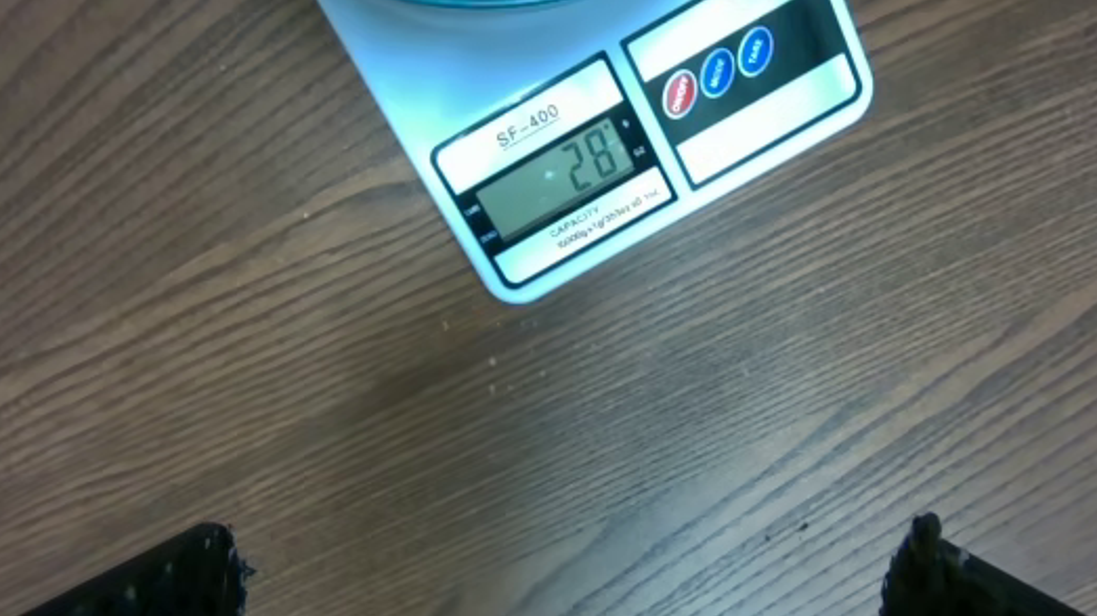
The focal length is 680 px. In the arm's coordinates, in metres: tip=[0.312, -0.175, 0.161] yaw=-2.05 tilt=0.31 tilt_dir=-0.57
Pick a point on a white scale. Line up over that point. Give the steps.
White scale: at (588, 112)
Spot straight below the gripper: (559, 347)
Offset right in the picture ≈ 0.009 m
Offset up in the picture ≈ 0.085 m
Picture right, in the arm's axes = (cos(yaw), sin(yaw)) = (cos(-2.05), sin(-2.05)) = (-0.461, -0.887)
Picture up, in the arm's axes = (-sin(yaw), cos(yaw)) = (0.887, -0.461)
Move = offset right × picture right + offset up × picture up = 0.009 × (-0.461, -0.887) + 0.085 × (0.887, -0.461) = (0.071, -0.047) m
Target = tip + move = (0.312, -0.175) + (0.071, -0.047) = (0.383, -0.222) m
Distance to move = √(0.071² + (-0.047)²) = 0.085 m
Already lined up (within 0.02 m)? 0.085 ≥ 0.02, so no
